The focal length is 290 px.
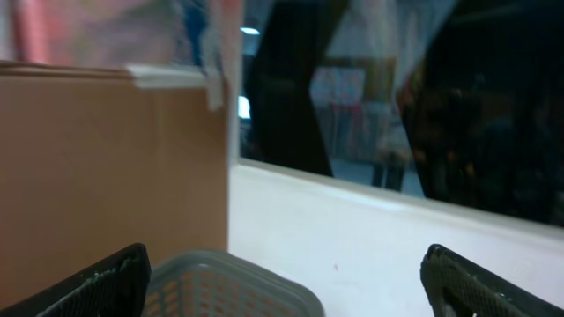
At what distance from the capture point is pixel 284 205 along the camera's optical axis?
757 mm

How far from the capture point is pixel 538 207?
20.06 inches

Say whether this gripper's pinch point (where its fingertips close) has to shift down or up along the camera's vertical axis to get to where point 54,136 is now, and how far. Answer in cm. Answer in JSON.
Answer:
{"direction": "up", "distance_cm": 6.9}

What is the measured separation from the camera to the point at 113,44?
1.615 ft

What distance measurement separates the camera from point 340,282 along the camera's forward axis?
712 mm

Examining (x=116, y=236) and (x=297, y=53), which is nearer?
(x=116, y=236)

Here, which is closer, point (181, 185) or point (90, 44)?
point (90, 44)

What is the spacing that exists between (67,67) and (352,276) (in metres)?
0.71

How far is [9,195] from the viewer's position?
0.41 meters

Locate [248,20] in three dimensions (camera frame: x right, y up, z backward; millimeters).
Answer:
(-90, 353, -728)

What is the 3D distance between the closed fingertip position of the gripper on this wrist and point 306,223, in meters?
0.65

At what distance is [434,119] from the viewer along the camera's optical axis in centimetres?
56.6

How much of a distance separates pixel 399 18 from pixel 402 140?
241 millimetres

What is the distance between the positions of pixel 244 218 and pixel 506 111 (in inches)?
25.86

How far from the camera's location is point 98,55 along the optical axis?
47.5 cm

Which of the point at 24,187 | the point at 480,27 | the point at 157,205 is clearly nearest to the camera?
the point at 24,187

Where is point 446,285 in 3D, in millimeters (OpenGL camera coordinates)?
(46, -36, -81)

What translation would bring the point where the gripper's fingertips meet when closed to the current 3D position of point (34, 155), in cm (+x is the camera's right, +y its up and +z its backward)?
(-37.2, 3.9, -32.7)

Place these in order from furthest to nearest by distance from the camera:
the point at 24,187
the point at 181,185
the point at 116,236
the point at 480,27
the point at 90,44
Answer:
the point at 181,185 > the point at 116,236 > the point at 480,27 > the point at 90,44 > the point at 24,187

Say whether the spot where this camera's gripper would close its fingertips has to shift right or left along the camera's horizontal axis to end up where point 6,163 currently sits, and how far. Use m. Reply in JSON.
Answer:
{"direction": "left", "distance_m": 0.390}

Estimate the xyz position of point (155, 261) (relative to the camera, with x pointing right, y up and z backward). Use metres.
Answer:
(-0.293, -0.232, -0.646)

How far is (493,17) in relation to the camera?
0.49m

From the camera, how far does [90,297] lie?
0.07 metres

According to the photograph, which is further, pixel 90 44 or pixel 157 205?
pixel 157 205

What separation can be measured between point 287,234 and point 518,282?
1.604 ft

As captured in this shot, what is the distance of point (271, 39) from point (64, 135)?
484mm

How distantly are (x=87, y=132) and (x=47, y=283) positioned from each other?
25.9cm
